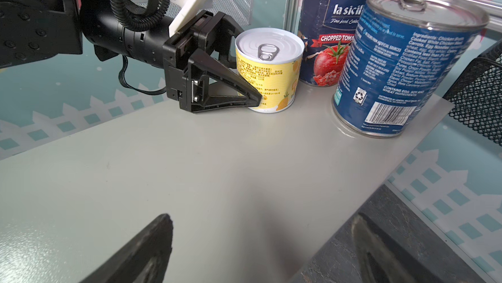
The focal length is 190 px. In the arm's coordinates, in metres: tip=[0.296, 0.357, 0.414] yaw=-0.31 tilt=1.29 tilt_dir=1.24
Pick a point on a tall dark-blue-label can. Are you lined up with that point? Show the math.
Tall dark-blue-label can: at (417, 30)
Spot straight below the gripper: (255, 257)
Offset right in the picture ~ 0.107 m
Offset up in the picture ~ 0.101 m
Picture right, in the arm's axes = (cos(yaw), sin(yaw)) = (cos(-0.31), sin(-0.31)) = (0.952, -0.305)
Picture up, in the arm's axes = (-sin(yaw), cos(yaw)) = (0.305, 0.952)
Move = offset right * picture right + offset up * picture up = 0.107 * (0.952, -0.305) + 0.101 * (0.305, 0.952) = (0.133, 0.064) m
Goal = tip + move = (0.296, 0.357) + (0.133, 0.064) = (0.429, 0.421) m
Length of the move = sqrt(0.133**2 + 0.064**2) = 0.148 m
Lined up (within 0.02 m)? 0.148 >= 0.02, so no
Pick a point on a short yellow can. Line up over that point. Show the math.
Short yellow can: at (269, 49)
Spot straight below the gripper: (255, 257)
Offset right in the picture ~ 0.010 m
Offset up in the picture ~ 0.159 m
Picture right, in the arm's axes = (cos(yaw), sin(yaw)) = (cos(-0.31), sin(-0.31)) = (0.952, -0.305)
Picture up, in the arm's axes = (-sin(yaw), cos(yaw)) = (0.305, 0.952)
Move = offset right * picture right + offset up * picture up = 0.010 * (0.952, -0.305) + 0.159 * (0.305, 0.952) = (0.058, 0.148) m
Goal = tip + move = (0.296, 0.357) + (0.058, 0.148) = (0.354, 0.505) m
Length of the move = sqrt(0.058**2 + 0.148**2) = 0.159 m
Lined up to begin with (within 0.02 m)? 0.159 >= 0.02, so no
